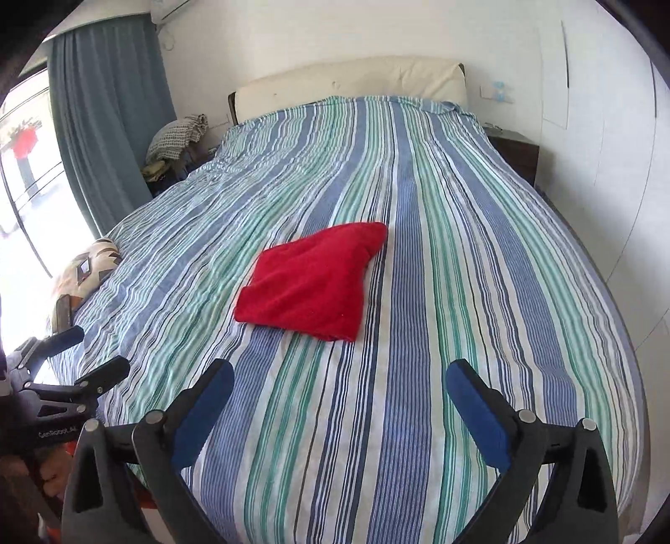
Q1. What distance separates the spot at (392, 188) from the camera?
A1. Approximately 644 mm

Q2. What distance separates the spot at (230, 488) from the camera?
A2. Approximately 212 mm

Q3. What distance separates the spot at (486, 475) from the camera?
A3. Approximately 182 mm

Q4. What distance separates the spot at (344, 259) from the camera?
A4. Approximately 380 mm

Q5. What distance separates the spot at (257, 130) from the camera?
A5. Approximately 1394 mm

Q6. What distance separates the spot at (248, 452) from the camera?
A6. Approximately 241 mm

